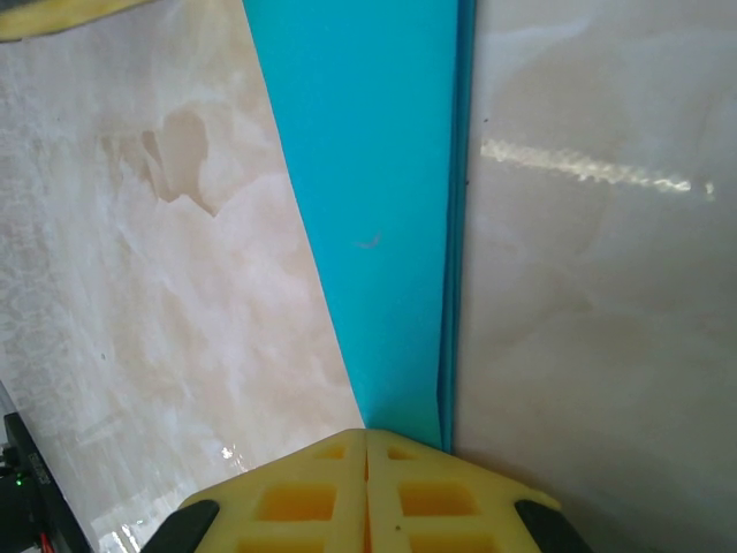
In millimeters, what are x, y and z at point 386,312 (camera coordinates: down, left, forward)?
(6, -3, 82)

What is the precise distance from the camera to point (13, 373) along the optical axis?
15.33 inches

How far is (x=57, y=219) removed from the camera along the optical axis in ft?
0.710

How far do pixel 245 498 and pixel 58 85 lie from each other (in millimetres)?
194

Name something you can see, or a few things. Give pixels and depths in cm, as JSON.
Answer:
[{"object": "paper", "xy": [370, 209], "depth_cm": 7.9}]

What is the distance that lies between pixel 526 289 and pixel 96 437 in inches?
10.25

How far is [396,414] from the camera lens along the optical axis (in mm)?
85

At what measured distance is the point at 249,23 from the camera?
0.091 m

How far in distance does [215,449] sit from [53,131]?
0.519 ft

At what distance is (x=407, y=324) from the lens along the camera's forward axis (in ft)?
0.260

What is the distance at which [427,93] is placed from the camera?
67mm

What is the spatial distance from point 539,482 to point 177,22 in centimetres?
13.0

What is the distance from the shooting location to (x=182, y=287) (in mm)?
138

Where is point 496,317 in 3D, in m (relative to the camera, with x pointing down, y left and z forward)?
(0.005, -0.019, 0.069)

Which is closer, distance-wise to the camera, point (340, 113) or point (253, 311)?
point (340, 113)

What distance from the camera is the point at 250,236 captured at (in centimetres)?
10.9

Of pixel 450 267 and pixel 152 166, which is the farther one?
pixel 152 166

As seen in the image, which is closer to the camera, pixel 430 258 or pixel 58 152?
pixel 430 258
